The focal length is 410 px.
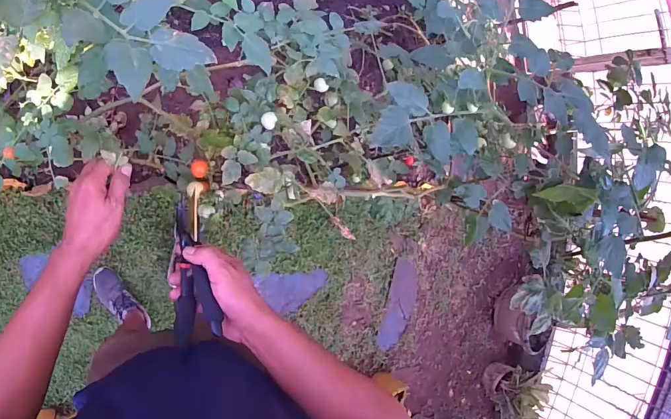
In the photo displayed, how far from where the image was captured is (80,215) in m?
0.40

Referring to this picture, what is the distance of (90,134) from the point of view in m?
0.55

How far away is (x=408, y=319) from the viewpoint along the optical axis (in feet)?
6.28

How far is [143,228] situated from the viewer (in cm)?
126.5

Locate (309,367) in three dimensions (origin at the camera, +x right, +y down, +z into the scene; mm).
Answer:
(-21, 167, 415)

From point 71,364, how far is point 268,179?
1229 millimetres

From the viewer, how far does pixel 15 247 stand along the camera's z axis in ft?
3.37

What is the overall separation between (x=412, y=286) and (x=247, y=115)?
1.55 metres

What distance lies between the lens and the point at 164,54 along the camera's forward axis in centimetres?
26.3

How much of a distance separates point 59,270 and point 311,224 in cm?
124.8

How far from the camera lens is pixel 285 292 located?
153.1 centimetres

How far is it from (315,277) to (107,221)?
126.3 centimetres

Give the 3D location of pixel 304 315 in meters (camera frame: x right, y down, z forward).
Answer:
(-0.116, 0.427, 1.614)

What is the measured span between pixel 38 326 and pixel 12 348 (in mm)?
39

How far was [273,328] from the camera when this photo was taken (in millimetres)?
429

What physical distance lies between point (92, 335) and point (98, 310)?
0.11m

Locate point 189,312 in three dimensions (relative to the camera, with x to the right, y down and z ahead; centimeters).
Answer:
(-18.6, 13.6, 49.4)

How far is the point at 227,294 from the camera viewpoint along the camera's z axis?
428 mm
